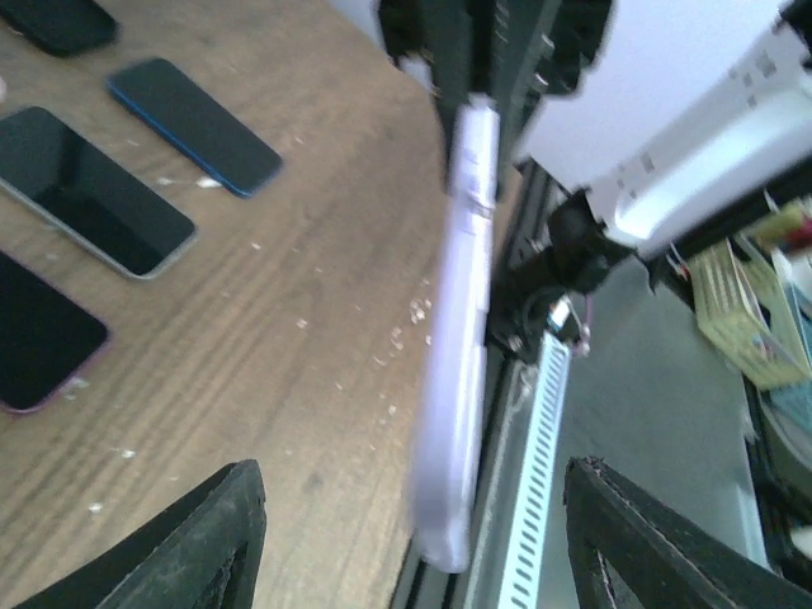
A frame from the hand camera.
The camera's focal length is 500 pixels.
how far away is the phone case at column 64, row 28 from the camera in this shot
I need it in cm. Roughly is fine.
41 cm

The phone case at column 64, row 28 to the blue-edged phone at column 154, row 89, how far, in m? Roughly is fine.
0.08 m

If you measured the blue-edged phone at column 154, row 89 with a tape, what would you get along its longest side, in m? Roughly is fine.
0.15 m

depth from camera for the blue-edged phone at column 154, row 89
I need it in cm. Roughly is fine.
43 cm

